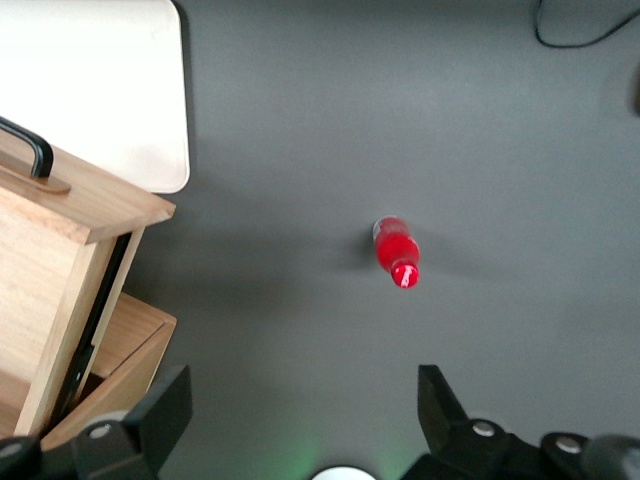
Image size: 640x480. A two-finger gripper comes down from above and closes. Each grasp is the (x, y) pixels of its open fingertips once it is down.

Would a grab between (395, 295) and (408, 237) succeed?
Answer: Yes

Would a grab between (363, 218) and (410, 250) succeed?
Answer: No

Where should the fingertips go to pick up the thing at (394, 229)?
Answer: [[380, 271], [424, 253]]

